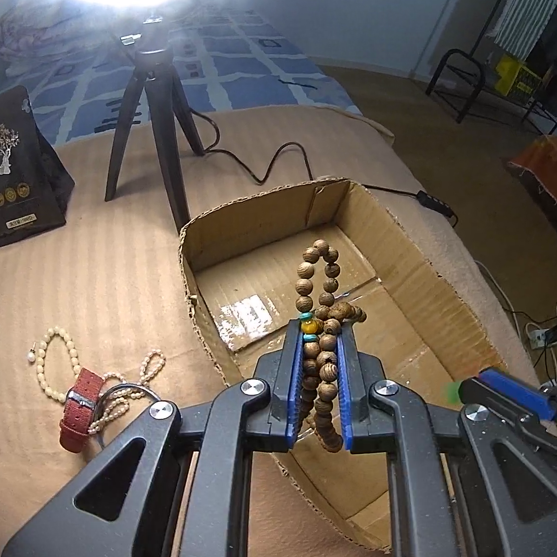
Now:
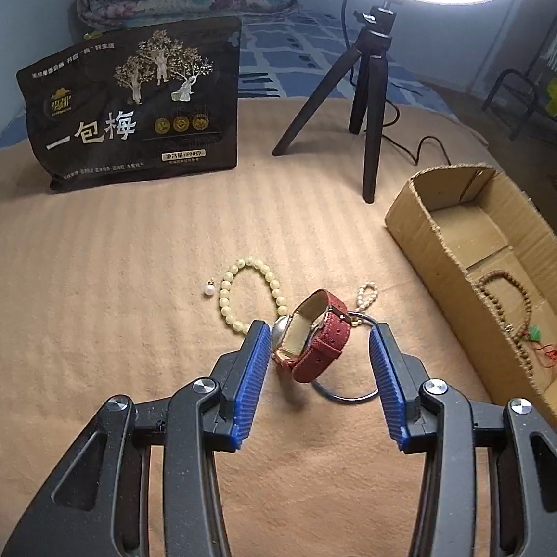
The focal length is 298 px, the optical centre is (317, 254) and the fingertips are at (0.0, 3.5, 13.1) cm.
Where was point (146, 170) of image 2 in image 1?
[1, 237]
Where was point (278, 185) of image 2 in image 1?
[94, 240]
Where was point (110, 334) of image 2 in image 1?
out of view
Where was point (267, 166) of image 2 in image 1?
[92, 217]
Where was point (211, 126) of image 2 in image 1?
[31, 192]
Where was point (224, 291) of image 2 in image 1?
[39, 359]
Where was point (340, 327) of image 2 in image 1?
[79, 413]
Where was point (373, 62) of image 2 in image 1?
[148, 87]
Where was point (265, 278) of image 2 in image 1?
[67, 347]
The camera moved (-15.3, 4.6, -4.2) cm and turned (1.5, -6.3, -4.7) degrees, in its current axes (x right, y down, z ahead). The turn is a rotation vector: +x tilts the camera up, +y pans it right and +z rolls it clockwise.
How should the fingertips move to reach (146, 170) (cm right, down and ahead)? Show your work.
Same point in image 1: (1, 237)
Lens distortion: too large to triangulate
Depth ≈ 26.5 cm
Right of the camera ≈ -17.9 cm
Down from the camera ≈ -8.8 cm
Offset = (right, down, depth) - fingertips = (-17.9, -8.8, 26.5) - (0.0, 3.5, 13.1) = (-17.9, -12.3, 13.4) cm
Would the fingertips close on that exact spot? no
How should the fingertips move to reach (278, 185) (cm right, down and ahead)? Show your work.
Same point in image 1: (94, 240)
Lens distortion: too large to triangulate
Depth ≈ 30.0 cm
Right of the camera ≈ -4.1 cm
Down from the camera ≈ -7.1 cm
Offset = (right, down, depth) - fingertips = (-4.1, -7.1, 30.0) - (0.0, 3.5, 13.1) = (-4.1, -10.6, 16.9) cm
Would the fingertips close on that exact spot? no
